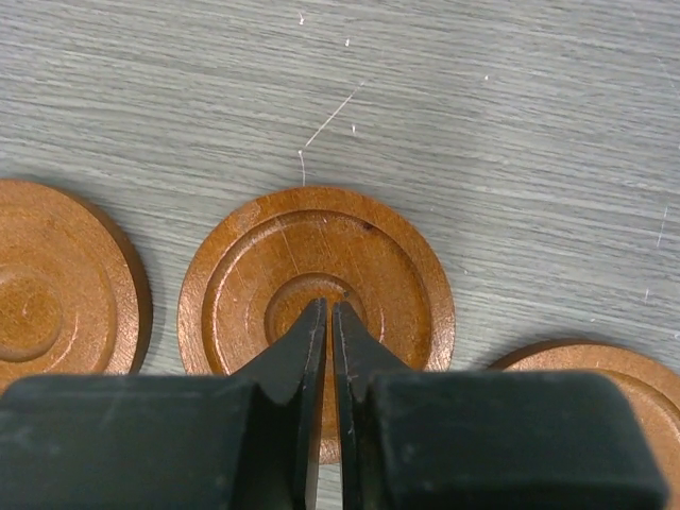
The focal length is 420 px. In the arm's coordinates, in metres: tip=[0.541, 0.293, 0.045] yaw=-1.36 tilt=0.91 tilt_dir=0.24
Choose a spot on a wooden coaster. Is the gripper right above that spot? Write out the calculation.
Wooden coaster: pixel (299, 244)
Going straight down, the gripper lands at: (331, 305)
Gap right in the picture ~ -0.011 m
Gap up in the picture ~ 0.025 m
Picture right, in the arm's axes = (cos(yaw), sin(yaw)) = (cos(-1.36), sin(-1.36)) = (0.209, -0.978)
Picture up, in the arm's axes = (-sin(yaw), cos(yaw)) = (0.978, 0.209)
Move = gap right * picture right + gap up * picture up = -0.011 * (0.209, -0.978) + 0.025 * (0.978, 0.209) = (0.022, 0.016) m
Goal = tip + move = (0.541, 0.293) + (0.022, 0.016) = (0.563, 0.309) m
Distance to move = sqrt(0.022**2 + 0.016**2) = 0.027 m
Lined up (within 0.02 m)? 0.027 >= 0.02, so no
